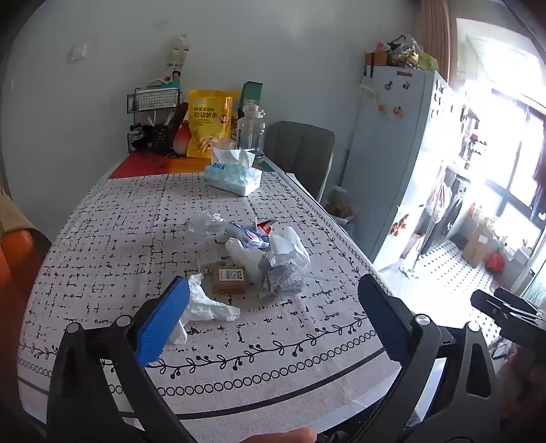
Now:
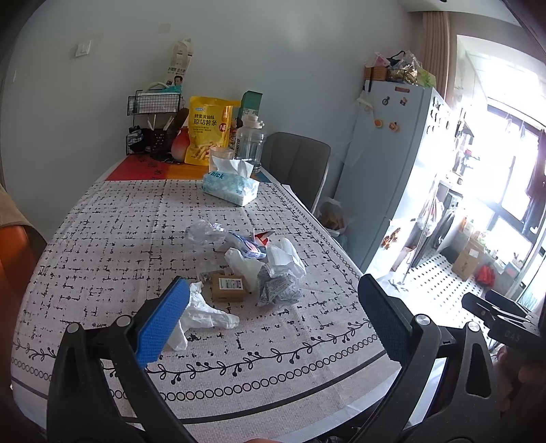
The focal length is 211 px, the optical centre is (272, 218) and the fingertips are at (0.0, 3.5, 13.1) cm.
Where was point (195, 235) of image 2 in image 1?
[195, 227]
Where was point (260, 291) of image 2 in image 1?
[262, 282]
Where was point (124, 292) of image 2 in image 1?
[126, 287]
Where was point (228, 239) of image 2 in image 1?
[229, 229]
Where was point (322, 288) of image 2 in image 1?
[327, 276]
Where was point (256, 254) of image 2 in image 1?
[257, 243]
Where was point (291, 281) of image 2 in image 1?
[293, 270]
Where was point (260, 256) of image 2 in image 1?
[262, 246]
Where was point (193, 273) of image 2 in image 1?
[194, 265]
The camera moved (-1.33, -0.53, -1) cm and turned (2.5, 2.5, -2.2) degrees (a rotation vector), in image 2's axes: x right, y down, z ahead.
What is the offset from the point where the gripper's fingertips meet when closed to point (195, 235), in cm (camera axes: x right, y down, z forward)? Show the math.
Same point in image 1: (195, 227)
Lens distortion: small
With the camera's turn undone = (195, 227) rotated by (-2.5, -2.5, 2.2) degrees = (184, 233)
Shift in x = 184 - 195 = -11 px
Pixels from centre = 184 - 272 = -88 px
Depth = (focal length * move right - pixels from centre * move ahead) / shift = (211 * (-1.33) - (-88) * (-1)) / (-11) = (-280.63 - 88) / (-11) = -368.63 / (-11) = 33.5 cm
Right of the camera ~ -13.0 cm
Down from the camera ~ 2.9 cm
Offset = (right, down, depth) - fingertips = (-13.0, 2.9, 33.5) - (0.0, 3.5, 13.1) = (-13.0, -0.6, 20.4) cm
If I closed now, would that point be between the fingertips? no
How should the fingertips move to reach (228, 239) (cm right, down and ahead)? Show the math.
Same point in image 1: (229, 229)
Lens distortion: small
With the camera's turn undone = (229, 229) rotated by (-2.5, -2.5, 2.2) degrees = (219, 237)
Shift in x = 219 - 228 = -9 px, too small to triangulate
Depth by eye ~ 34.0 cm
Right of the camera ~ -7.2 cm
Down from the camera ~ 3.5 cm
Offset = (right, down, depth) - fingertips = (-7.2, 3.5, 34.0) - (0.0, 3.5, 13.1) = (-7.2, 0.0, 20.9) cm
If I closed now, would that point be between the fingertips? no
